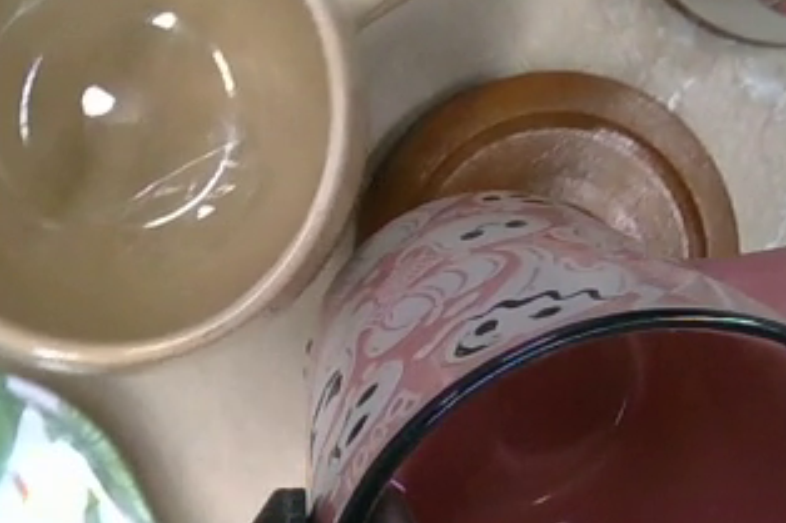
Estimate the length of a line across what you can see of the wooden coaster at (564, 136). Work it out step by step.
Real size ≈ 9.0 cm
Edges: (393, 149), (718, 171)
Apparent size = sqrt((718 - 393)^2 + (171 - 149)^2) = 326 px
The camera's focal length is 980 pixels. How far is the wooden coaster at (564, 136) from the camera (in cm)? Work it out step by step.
Distance from the camera = focal length * real size / apparent size = 980 * 9.0 / 326 = 27.1 cm
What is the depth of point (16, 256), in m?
0.19
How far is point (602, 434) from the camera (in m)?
0.21
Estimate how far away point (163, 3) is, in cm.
23.8
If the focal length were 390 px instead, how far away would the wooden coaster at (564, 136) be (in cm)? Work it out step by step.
Distance from the camera = focal length * real size / apparent size = 390 * 9.0 / 326 = 10.8 cm
